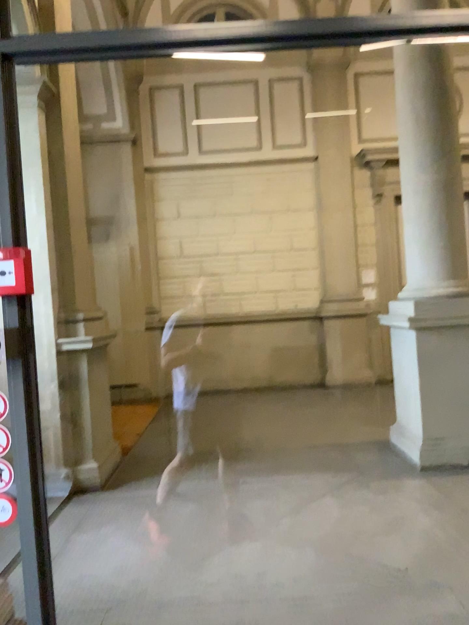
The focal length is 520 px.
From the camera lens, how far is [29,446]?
5.10 ft

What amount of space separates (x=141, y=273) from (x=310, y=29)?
887mm

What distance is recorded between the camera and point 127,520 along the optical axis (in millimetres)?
3771

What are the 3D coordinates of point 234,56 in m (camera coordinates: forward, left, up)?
(1.60, 0.00, 0.78)

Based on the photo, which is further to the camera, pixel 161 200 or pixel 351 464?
pixel 351 464

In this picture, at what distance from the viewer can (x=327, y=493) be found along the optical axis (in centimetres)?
395

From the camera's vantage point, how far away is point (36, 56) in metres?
1.53

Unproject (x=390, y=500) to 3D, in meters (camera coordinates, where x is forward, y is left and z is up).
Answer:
(3.75, -1.12, -1.37)

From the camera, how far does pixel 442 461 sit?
4340 mm

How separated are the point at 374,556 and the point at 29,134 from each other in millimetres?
2808

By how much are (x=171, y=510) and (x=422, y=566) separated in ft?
6.00

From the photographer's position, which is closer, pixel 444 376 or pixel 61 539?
pixel 61 539

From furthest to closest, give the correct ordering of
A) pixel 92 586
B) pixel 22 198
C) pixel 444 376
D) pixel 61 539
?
pixel 444 376 → pixel 61 539 → pixel 92 586 → pixel 22 198

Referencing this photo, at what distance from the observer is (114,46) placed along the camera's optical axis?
1528 millimetres

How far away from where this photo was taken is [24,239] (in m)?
1.56

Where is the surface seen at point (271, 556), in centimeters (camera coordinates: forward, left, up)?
(310, -21, -147)

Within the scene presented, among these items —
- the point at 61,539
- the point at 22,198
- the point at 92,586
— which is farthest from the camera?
the point at 61,539

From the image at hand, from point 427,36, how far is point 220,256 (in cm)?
90

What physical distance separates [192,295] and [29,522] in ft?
2.76

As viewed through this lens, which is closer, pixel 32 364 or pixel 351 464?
pixel 32 364

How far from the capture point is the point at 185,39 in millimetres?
1539

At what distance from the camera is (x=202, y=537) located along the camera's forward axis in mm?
3428

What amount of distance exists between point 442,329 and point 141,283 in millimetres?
3503
